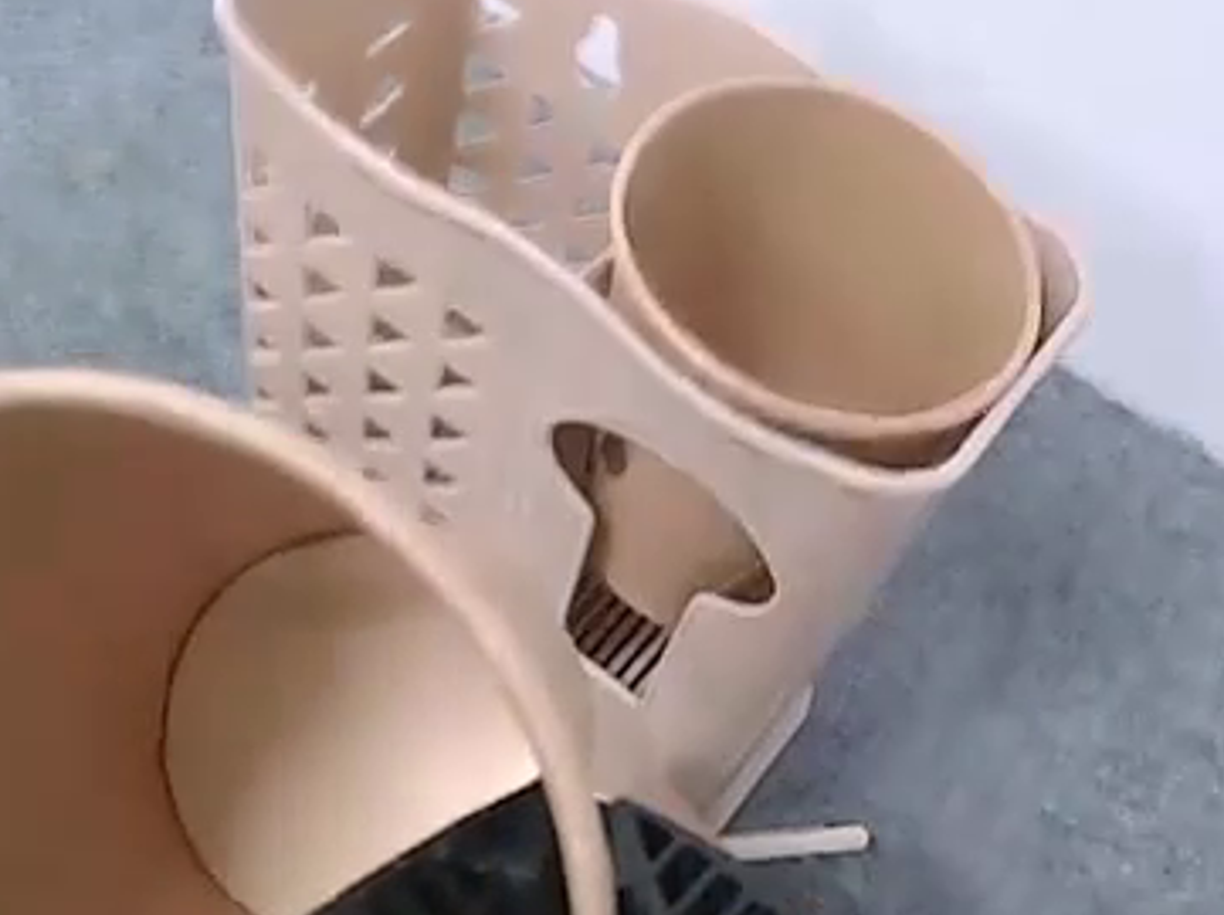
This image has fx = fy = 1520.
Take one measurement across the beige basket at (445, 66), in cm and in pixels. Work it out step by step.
Actual size ≈ 14.0 cm
Edges: (234, 87), (892, 560)
Apparent size = sqrt((892 - 234)^2 + (560 - 87)^2) = 810 px
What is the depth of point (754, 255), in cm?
29.4
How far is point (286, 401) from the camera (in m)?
0.318
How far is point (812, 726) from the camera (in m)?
0.390
